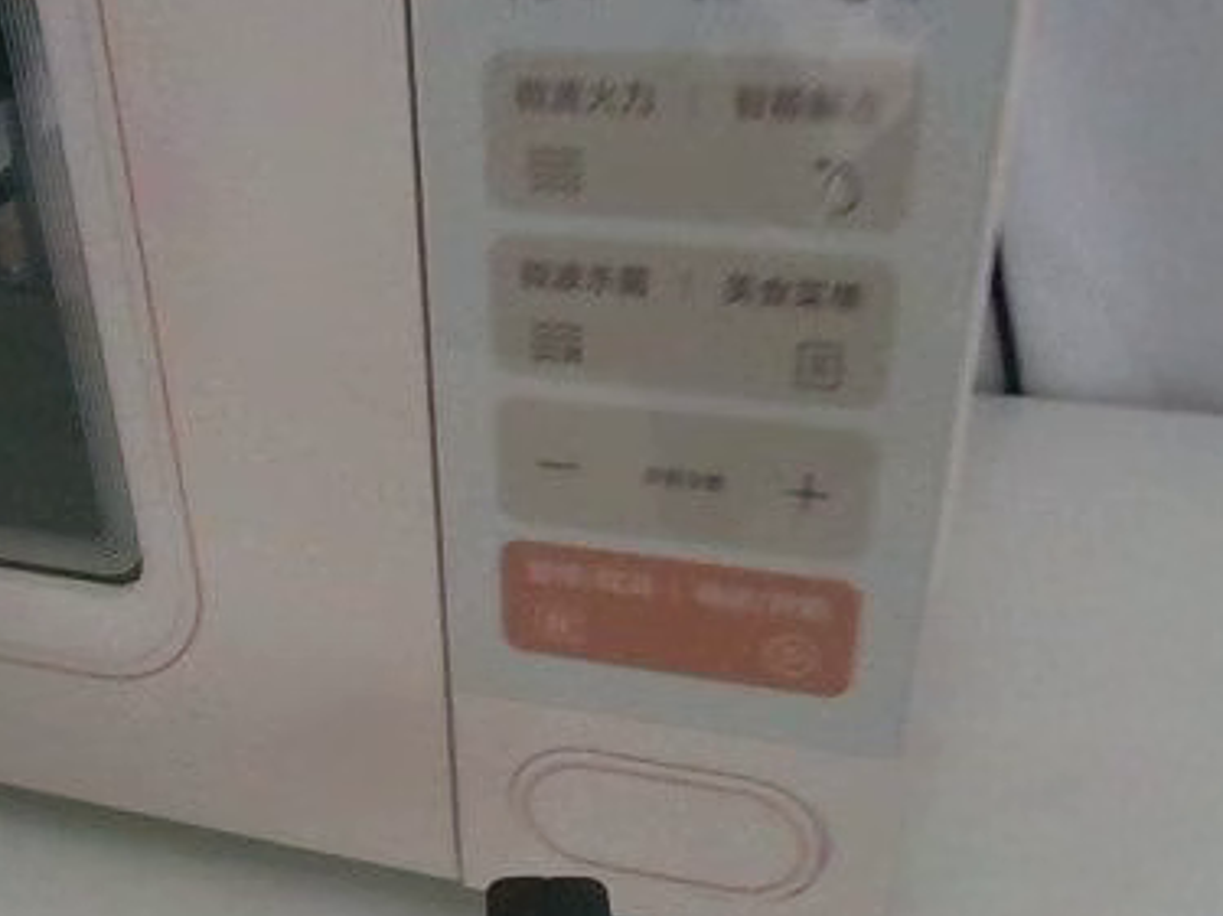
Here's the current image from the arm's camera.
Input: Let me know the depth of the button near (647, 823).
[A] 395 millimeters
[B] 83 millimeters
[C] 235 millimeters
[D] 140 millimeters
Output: [C] 235 millimeters
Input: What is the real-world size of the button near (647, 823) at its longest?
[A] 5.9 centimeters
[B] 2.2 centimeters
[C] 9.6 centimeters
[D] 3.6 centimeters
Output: [A] 5.9 centimeters
